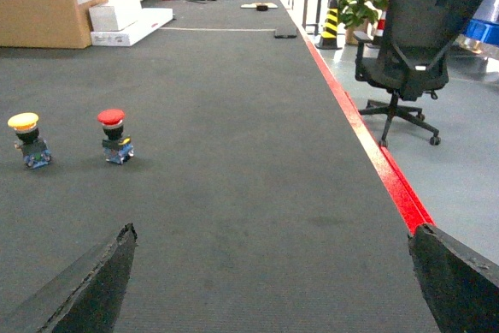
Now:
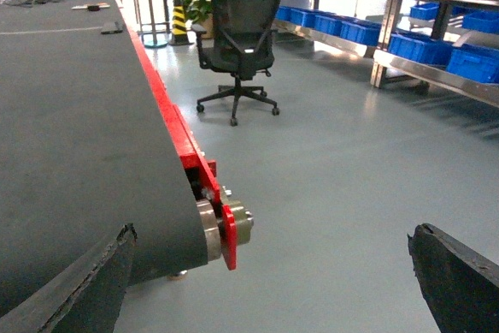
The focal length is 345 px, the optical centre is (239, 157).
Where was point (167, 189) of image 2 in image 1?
[412, 303]
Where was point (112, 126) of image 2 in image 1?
[309, 166]
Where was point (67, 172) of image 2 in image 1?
[268, 231]
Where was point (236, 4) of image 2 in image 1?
[418, 13]
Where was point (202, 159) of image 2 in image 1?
hidden
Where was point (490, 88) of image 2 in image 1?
out of view
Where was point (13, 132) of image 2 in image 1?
[200, 152]
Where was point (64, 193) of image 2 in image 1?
[269, 267]
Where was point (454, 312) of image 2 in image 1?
on the gripper
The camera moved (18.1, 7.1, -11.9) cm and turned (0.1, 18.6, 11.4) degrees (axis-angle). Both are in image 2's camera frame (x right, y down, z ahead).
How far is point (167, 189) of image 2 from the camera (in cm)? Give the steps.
Match in image 1: (412, 303)
Lens distortion: small
Without the rotation = (412, 303) rotated by (-0.1, -18.6, -11.4) degrees = (310, 265)
Disparity in x = 310 − 167 = 143 px
Pixels from centre = 310 − 239 = 71 px
Depth = (focal length × move right − pixels from centre × move ahead) / disparity = (345 × 18.1 − 71 × (-11.9)) / 143 = (6244.5 − (-844.9)) / 143 = 7089.4 / 143 = 49.6 cm
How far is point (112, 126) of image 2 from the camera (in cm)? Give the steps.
Match in image 1: (309, 166)
Lens distortion: small
Without the rotation = (309, 166) rotated by (-0.1, -18.6, -11.4) degrees = (197, 164)
Disparity in x = 197 − 112 = 85 px
Pixels from centre = 197 − 239 = -42 px
Depth = (focal length × move right − pixels from centre × move ahead) / disparity = (345 × 18.1 − (-42) × (-11.9)) / 85 = (6244.5 − 499.8) / 85 = 5744.7 / 85 = 67.6 cm
